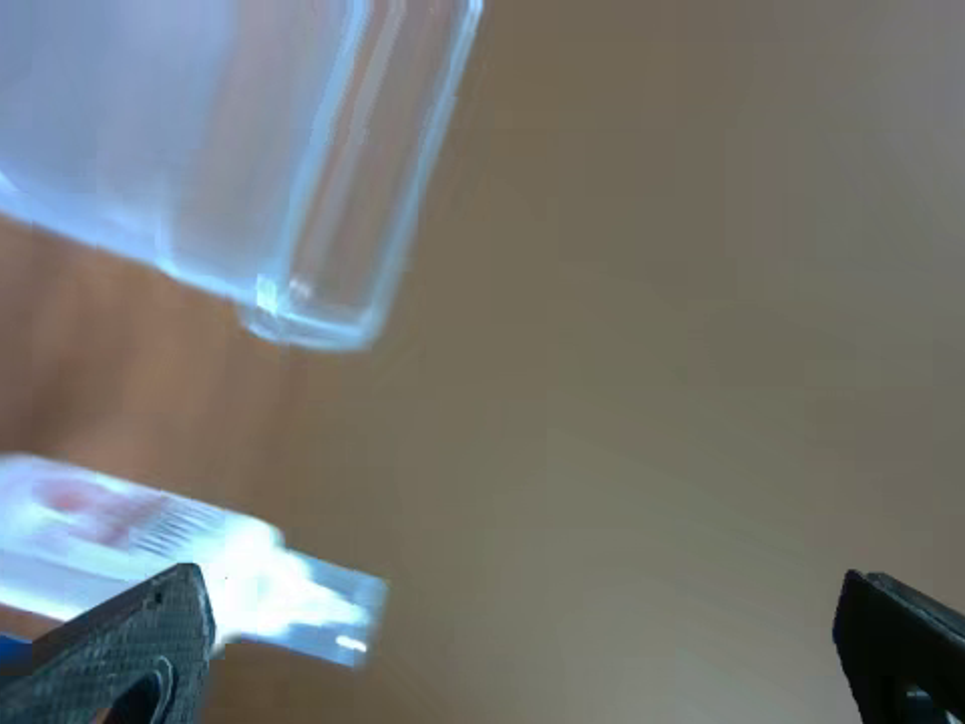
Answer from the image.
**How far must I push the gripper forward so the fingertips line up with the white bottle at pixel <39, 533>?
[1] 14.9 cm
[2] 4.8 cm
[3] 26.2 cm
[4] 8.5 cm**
[4]

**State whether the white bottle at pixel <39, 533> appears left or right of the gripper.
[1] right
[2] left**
[2]

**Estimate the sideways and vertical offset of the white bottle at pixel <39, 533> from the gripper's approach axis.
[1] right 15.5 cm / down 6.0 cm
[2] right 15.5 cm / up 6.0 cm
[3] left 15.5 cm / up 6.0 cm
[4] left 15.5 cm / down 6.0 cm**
[4]

